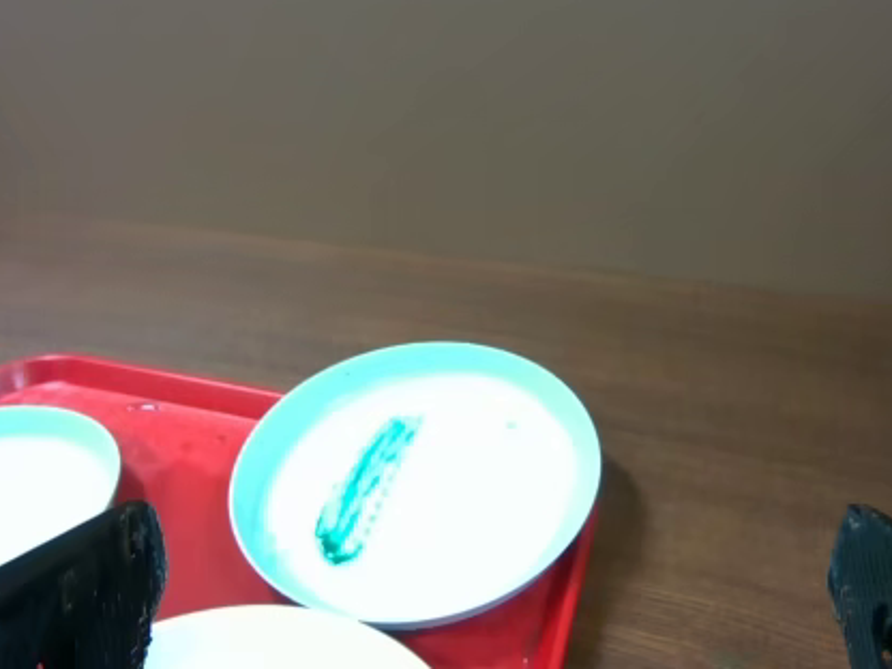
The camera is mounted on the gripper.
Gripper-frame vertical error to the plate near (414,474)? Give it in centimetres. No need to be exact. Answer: Down: 17 centimetres
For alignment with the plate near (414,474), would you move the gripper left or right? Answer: Left
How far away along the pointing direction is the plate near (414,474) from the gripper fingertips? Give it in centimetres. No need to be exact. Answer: 22 centimetres
